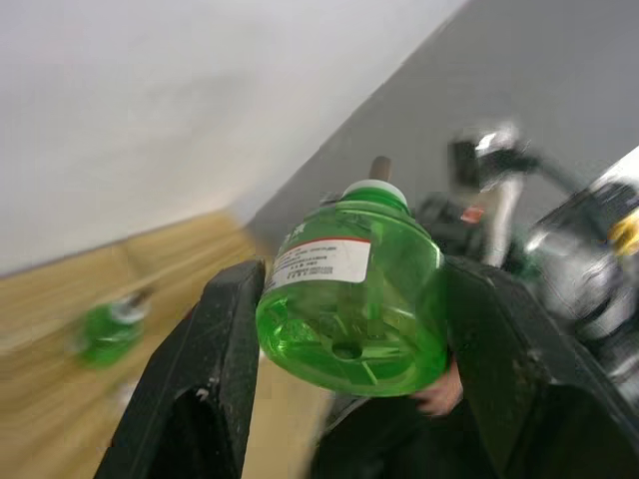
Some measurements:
**Is the surface at x=30, y=420 or the surface at x=334, y=301 the nearer one?**
Should be the surface at x=334, y=301.

**distance from camera to the surface at x=122, y=332? (in cm)**
About 32.8 centimetres.

**In this picture, how far from the camera is the surface at x=513, y=287? (in cm)**
The surface at x=513, y=287 sits about 7.5 centimetres away.

**Check: the surface at x=211, y=227 nearer than 32 centimetres to camera? (Y/N)**
N

**Need depth of the surface at x=178, y=62 from the camera. (in cm)**
Somewhere near 25.9 centimetres.

**Estimate, in the real 3D scene, the distance from the surface at x=317, y=341 to the surface at x=334, y=301. (in cm)**
1.5 centimetres or so.

**What distance separates the surface at x=317, y=341 from the camera? (in cm)**
Maybe 9.1 centimetres.

**The surface at x=211, y=227 to the surface at x=30, y=420, how far? (in cm)**
Somewhere around 34.8 centimetres.

